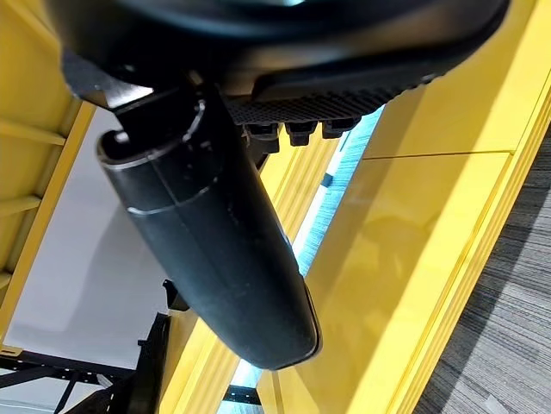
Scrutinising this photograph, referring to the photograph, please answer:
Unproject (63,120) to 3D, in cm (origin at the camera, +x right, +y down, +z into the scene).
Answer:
(-45.4, -20.1, 55.5)

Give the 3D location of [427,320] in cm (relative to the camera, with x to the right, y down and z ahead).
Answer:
(26.2, 18.2, 44.7)

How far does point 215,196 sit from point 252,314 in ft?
0.131

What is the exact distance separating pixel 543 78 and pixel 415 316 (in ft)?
1.588

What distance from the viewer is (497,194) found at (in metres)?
0.441

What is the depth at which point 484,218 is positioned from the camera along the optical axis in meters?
0.441

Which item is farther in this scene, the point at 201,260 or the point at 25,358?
the point at 25,358

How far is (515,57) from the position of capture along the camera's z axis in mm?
519

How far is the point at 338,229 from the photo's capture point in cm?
78.9

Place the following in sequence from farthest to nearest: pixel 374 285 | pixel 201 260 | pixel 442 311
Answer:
1. pixel 374 285
2. pixel 442 311
3. pixel 201 260

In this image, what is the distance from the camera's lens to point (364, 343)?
539 millimetres

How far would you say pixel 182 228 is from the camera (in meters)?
0.063

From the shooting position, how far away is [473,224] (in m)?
0.452

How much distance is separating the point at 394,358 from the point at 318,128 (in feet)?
1.393

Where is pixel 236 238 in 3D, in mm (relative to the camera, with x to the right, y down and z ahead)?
(-10, 6, 68)

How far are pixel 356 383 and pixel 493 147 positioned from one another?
20.50 inches

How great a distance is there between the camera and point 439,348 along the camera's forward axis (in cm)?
44.0

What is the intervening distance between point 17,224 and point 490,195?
36.82 inches

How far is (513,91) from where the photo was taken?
0.492 metres

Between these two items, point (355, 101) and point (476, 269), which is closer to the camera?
point (355, 101)

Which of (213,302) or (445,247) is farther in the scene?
(445,247)

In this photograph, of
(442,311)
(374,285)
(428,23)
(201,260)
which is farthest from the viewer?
(374,285)

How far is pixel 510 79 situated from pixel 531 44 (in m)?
0.081
